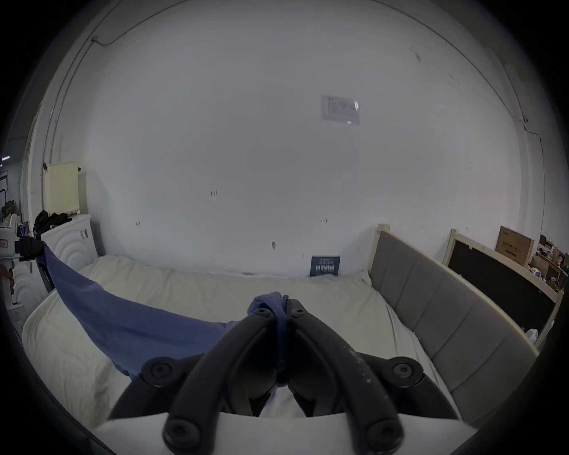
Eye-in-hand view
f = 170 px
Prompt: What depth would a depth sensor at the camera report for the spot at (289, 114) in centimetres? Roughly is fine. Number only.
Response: 75

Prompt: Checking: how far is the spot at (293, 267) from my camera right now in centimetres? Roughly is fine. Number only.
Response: 98

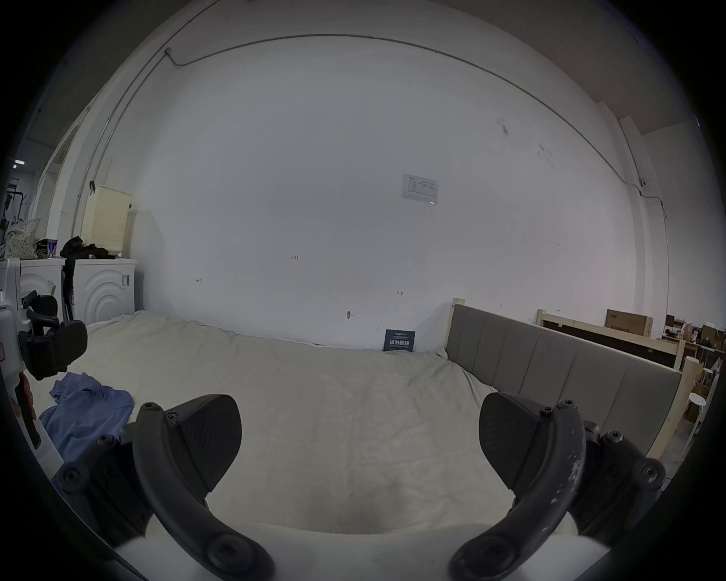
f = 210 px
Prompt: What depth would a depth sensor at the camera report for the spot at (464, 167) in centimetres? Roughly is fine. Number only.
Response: 118

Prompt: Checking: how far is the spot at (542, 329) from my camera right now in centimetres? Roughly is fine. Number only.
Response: 51

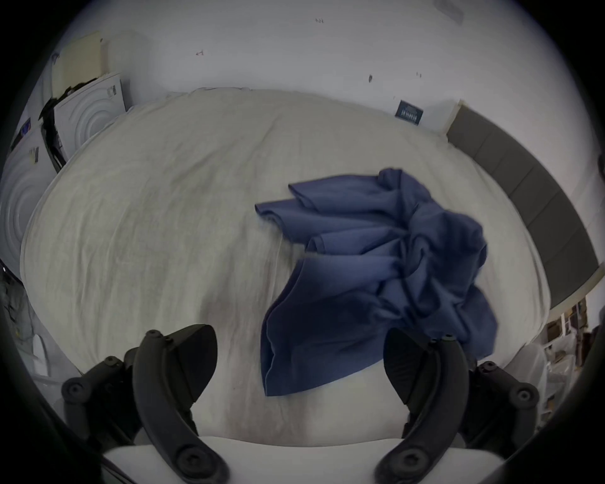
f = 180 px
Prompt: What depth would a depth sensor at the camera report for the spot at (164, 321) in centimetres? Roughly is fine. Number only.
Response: 11

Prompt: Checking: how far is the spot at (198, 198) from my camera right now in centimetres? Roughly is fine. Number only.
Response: 19

